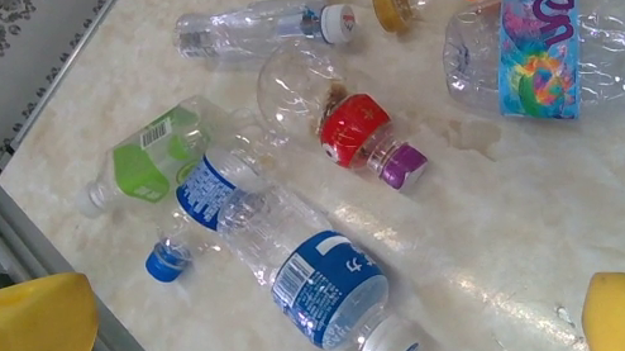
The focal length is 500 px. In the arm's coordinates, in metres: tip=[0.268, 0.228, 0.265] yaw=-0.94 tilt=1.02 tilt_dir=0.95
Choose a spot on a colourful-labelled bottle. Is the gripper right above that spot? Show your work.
Colourful-labelled bottle: at (309, 104)
Where the gripper would land: (529, 349)
Error right in the picture ≈ -0.138 m
Error up in the picture ≈ 0.185 m
Picture right, in the arm's axes = (cos(yaw), sin(yaw)) = (cos(-0.94), sin(-0.94)) = (0.590, -0.808)
Picture up, in the arm's axes = (-sin(yaw), cos(yaw)) = (0.808, 0.590)
Move = error right × picture right + error up × picture up = -0.138 × (0.590, -0.808) + 0.185 × (0.808, 0.590) = (0.068, 0.221) m
Target = tip + move = (0.268, 0.228) + (0.068, 0.221) = (0.336, 0.449) m
Length of the move = √(0.068² + 0.221²) = 0.231 m
Lined up (within 0.02 m)? 0.231 ≥ 0.02, so no
